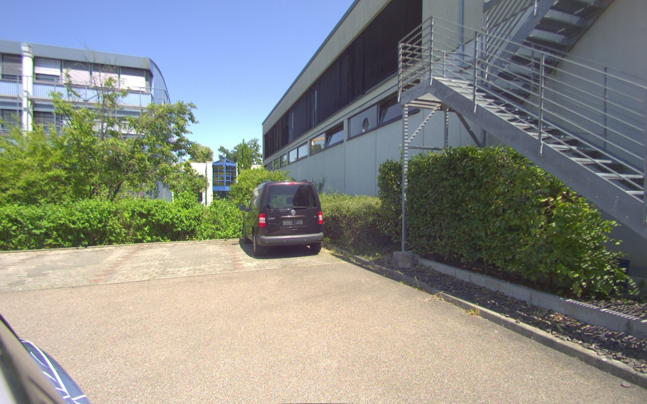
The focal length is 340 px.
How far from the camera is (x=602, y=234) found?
3.48m

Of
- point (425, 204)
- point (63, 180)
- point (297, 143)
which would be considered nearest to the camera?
point (425, 204)

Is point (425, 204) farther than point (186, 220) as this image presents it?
No

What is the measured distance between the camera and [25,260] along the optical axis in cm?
862

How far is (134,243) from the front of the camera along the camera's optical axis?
11257 millimetres

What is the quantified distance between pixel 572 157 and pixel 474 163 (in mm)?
1269

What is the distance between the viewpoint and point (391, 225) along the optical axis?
7.13 metres

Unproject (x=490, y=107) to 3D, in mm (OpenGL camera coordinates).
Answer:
(2422, 1284, -4741)

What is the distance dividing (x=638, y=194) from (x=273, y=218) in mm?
6198

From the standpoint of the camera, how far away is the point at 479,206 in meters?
4.73

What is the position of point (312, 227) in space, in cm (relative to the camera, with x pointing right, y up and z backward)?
(-14, -63, -831)

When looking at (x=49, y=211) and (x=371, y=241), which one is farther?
(x=49, y=211)

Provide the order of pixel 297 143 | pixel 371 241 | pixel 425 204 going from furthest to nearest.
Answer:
pixel 297 143
pixel 371 241
pixel 425 204

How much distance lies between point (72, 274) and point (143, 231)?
13.6 ft

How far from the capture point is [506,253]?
437 cm

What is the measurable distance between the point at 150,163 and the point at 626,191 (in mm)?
14532

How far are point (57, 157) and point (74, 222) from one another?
8.64ft

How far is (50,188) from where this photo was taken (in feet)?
35.1

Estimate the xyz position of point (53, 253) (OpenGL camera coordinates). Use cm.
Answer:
(-767, -147, -972)

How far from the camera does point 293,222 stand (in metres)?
8.01

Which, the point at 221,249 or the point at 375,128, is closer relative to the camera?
the point at 221,249

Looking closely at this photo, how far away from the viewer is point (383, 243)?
26.2 feet

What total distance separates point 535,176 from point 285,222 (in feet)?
17.1
